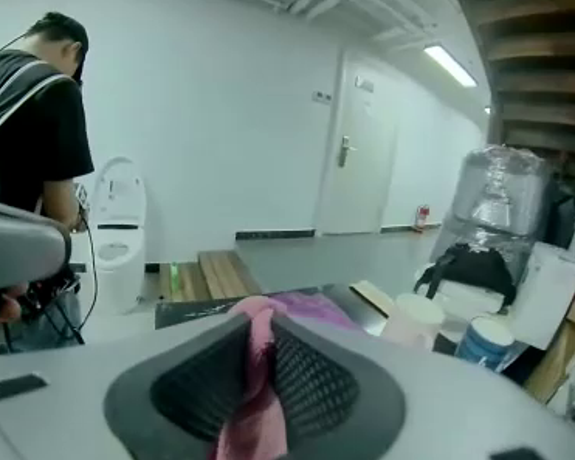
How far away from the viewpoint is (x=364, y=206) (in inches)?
112.42

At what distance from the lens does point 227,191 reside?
6.502 feet

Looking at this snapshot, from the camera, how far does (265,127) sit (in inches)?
76.43

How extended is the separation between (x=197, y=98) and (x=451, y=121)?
391.9cm

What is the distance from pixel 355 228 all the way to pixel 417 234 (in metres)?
1.143

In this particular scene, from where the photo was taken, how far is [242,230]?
7.181ft

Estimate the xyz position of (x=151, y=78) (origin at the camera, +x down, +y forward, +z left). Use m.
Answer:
(-1.133, 1.366, 1.022)

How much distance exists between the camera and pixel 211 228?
6.674ft

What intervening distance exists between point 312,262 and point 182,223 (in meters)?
1.189

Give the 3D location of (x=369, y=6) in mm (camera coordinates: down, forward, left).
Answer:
(-1954, 1510, -799)

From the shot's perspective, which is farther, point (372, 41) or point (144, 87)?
point (372, 41)

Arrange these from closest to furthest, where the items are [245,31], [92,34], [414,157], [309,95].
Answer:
[92,34] → [245,31] → [309,95] → [414,157]

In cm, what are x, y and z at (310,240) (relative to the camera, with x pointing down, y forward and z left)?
(11.9, 254.4, -25.1)

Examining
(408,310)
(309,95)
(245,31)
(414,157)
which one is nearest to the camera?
(408,310)

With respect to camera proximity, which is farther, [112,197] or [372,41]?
[372,41]

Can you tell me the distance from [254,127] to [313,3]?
4.238 ft

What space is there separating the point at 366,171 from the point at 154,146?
226.9 centimetres

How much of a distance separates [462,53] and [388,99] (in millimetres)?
1192

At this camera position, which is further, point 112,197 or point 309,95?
point 309,95

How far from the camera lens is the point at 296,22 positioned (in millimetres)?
1698

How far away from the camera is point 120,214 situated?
1.490 m

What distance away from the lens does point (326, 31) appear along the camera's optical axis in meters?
1.856

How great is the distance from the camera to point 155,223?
177.8cm
